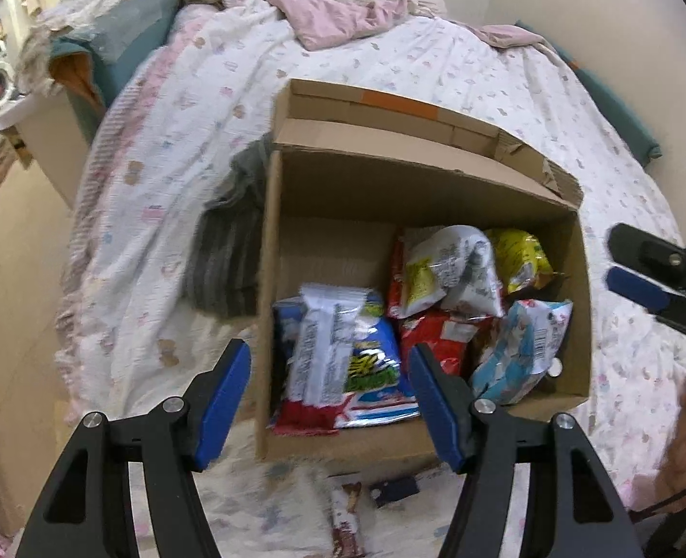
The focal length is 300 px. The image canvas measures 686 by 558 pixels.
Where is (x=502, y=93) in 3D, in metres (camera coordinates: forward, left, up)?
(0.530, -0.388, 0.434)

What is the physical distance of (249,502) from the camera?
17.7cm

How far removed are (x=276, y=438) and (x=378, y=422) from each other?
7.4 cm

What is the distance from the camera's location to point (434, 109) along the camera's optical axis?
1.026ft

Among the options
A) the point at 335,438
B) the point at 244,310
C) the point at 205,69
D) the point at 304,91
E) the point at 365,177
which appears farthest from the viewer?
the point at 205,69

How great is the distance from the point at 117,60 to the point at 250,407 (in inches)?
16.82

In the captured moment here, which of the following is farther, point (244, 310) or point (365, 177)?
point (244, 310)

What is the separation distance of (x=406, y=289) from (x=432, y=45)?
0.70m

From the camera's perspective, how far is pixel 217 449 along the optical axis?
0.07 metres

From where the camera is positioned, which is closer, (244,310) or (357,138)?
(357,138)

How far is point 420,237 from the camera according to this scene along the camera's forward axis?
247mm

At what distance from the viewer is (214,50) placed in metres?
0.32

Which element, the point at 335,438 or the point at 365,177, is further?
the point at 365,177

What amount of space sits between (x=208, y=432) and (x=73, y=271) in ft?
1.12

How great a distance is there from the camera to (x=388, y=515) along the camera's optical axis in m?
0.19

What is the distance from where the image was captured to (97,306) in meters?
0.21

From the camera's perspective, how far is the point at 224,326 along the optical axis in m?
0.24

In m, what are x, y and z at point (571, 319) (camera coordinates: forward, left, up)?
(0.221, -0.219, -0.040)

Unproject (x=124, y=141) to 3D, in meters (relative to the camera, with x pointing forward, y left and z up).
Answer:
(0.240, 0.243, 0.154)

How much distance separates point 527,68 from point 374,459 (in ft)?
3.76

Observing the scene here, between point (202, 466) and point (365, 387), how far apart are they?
0.15 m

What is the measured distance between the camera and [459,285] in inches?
8.08

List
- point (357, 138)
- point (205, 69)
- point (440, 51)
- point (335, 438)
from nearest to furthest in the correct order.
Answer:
point (335, 438) < point (357, 138) < point (205, 69) < point (440, 51)
